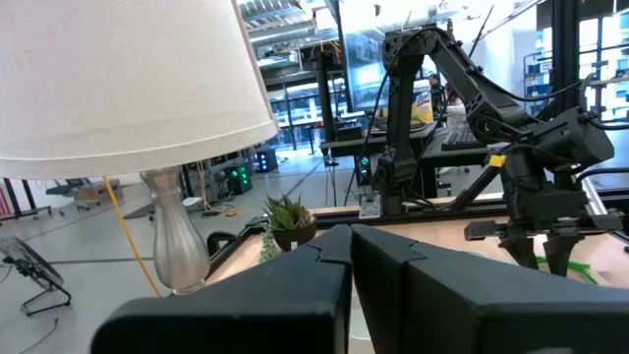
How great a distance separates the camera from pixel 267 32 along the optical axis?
471.3cm

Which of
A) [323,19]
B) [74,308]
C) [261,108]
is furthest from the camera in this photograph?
[323,19]

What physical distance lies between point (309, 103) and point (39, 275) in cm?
351.0

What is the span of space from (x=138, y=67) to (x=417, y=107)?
4.682 feet

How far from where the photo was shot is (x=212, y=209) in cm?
396.7

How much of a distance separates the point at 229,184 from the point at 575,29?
4.275 metres

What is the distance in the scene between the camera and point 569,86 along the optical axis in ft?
1.977

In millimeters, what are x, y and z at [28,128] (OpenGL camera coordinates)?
(-206, 37, -225)

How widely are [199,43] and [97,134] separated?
0.343 feet

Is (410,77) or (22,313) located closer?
(410,77)

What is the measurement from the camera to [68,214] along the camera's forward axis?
5131 mm

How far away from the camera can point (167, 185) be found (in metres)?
0.342

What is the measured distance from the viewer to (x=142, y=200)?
177.75 inches

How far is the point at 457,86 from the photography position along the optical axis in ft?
1.691

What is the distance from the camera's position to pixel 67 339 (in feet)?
6.349

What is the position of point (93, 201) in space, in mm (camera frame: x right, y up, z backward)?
(-3338, -305, -4722)

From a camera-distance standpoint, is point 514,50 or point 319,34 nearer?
point 514,50

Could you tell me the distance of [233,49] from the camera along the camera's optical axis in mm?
294

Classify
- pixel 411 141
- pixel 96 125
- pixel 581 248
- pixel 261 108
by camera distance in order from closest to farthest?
pixel 96 125, pixel 261 108, pixel 581 248, pixel 411 141

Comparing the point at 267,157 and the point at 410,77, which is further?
the point at 267,157

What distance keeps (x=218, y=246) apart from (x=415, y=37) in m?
0.608

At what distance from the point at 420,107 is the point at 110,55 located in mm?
1441

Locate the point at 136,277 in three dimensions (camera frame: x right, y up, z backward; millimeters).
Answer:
(-1512, -812, -2642)
